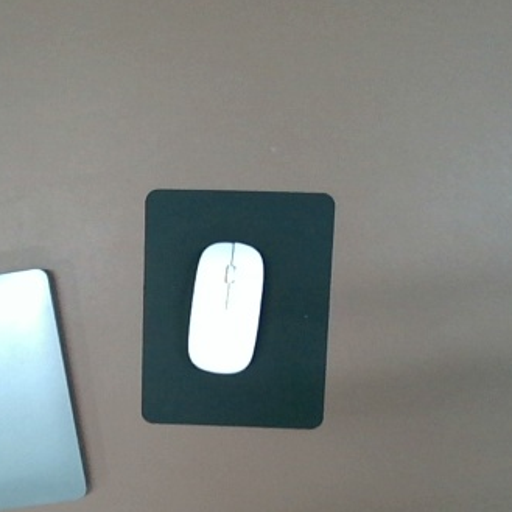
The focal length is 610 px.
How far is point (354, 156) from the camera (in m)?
0.516
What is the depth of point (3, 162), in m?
0.527
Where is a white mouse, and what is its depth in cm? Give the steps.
Location: (224, 316)
Edge pixels: (218, 372), (234, 243)
Size in pixels = sqrt((234 - 218)^2 + (372 - 243)^2) = 130 px
True size ≈ 11.1 cm
Distance = focal length * true size / size in pixels = 610 * 11.1 / 130 = 52.1 cm
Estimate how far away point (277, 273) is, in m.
0.530
